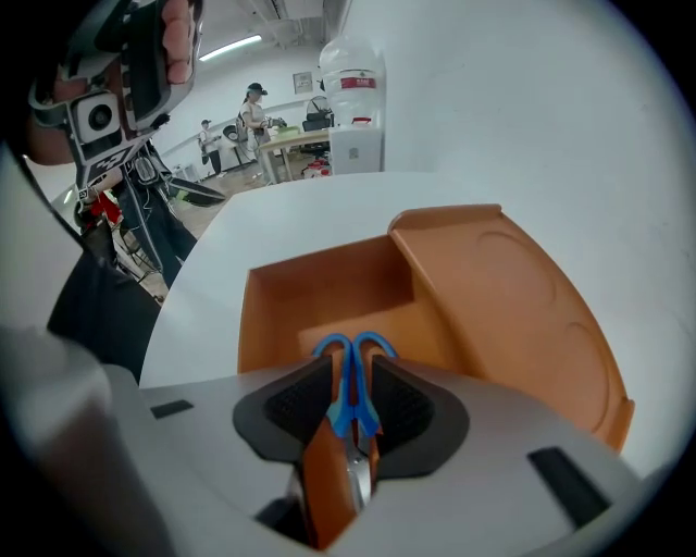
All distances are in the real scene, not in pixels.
Measure how far point (436, 277) and point (438, 155) are from each other. Answer in a sentence.
Answer:
Measured point to point, point (436, 277) and point (438, 155) are 521 mm apart.
Estimate depth: point (209, 218). Answer in a sentence.
Answer:
The estimated depth of point (209, 218) from the camera is 1894 mm.
Depth to point (479, 336), please. Answer in a sentence.
Answer:
The range from the camera to point (479, 336) is 74 mm.
Depth reading at point (500, 255)? Answer in a sentence.
Answer:
In camera coordinates, point (500, 255) has a depth of 104 mm.
Estimate the camera's range to point (436, 277). Answer in a sentence.
Answer:
The camera depth at point (436, 277) is 96 mm.
How far does point (495, 234) lie from the point of view of this shot? Answer in a sentence.
Answer:
Seen from the camera, point (495, 234) lies at a depth of 117 mm.
Report the depth value at point (247, 180). Answer in a sentence.
Answer:
In camera coordinates, point (247, 180) has a depth of 2696 mm.
